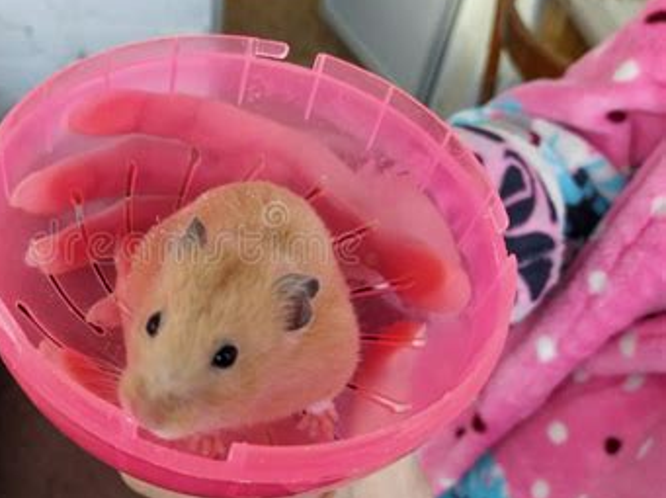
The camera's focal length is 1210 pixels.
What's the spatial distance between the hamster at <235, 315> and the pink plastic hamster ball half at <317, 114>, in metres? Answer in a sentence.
The distance of the hamster at <235, 315> from the pink plastic hamster ball half at <317, 114> is about 0.090 metres.

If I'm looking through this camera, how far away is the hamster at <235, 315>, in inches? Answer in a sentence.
The hamster at <235, 315> has a depth from the camera of 14.6 inches.

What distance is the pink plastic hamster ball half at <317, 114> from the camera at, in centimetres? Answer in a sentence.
The distance from the camera to the pink plastic hamster ball half at <317, 114> is 42.3 centimetres.

